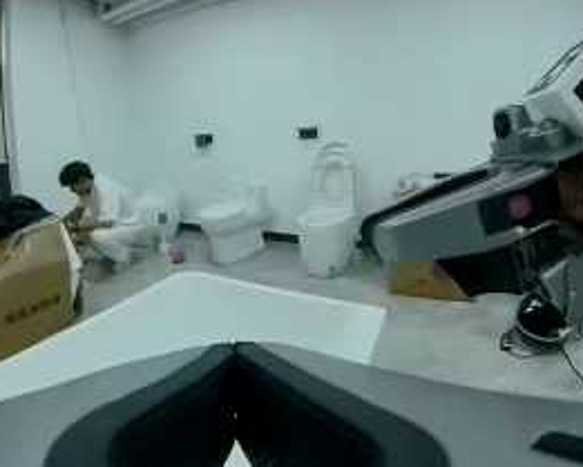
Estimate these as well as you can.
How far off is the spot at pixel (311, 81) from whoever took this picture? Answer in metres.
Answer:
2.804
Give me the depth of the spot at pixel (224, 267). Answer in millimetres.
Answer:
2743
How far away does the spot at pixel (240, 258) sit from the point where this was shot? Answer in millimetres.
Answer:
2918
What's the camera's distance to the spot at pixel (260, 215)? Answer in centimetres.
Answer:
306.1
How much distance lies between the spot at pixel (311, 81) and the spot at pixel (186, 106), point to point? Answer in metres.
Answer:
1.383
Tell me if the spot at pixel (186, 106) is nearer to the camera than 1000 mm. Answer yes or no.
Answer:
No.
